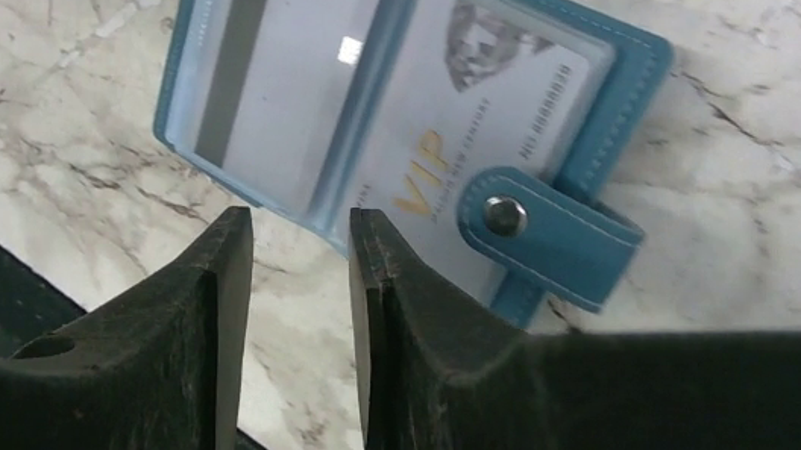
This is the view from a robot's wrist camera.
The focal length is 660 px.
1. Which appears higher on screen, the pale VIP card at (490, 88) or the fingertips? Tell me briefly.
In the 2D image, the pale VIP card at (490, 88) appears higher than the fingertips.
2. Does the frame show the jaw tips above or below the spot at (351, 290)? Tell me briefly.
In the frame, the jaw tips are above the spot at (351, 290).
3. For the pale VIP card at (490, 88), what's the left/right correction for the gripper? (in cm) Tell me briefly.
For the pale VIP card at (490, 88): 4.9 centimeters to the right.
